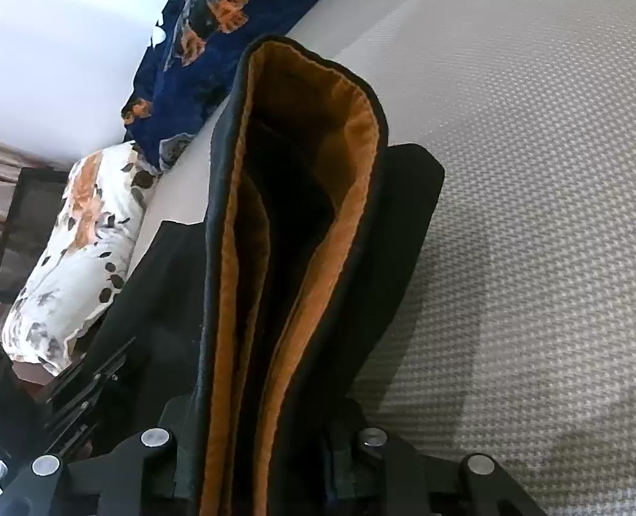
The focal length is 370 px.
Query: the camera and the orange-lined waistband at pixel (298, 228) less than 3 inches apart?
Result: no
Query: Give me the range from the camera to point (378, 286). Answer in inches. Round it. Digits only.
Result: 4
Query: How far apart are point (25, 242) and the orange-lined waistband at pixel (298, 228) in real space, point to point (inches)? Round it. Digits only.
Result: 47
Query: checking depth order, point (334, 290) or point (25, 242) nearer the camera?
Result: point (334, 290)
